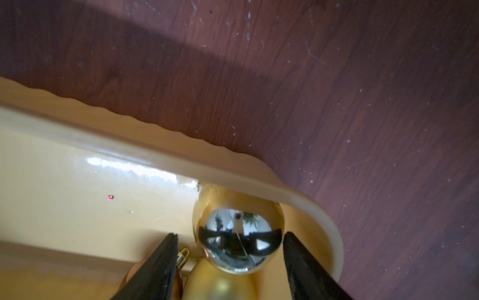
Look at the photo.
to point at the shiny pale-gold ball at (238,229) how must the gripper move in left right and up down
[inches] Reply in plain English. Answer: The move is 0.1 inches right and 0.7 inches up.
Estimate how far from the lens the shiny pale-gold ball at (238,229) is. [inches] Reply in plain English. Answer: About 3.2 inches from the camera.
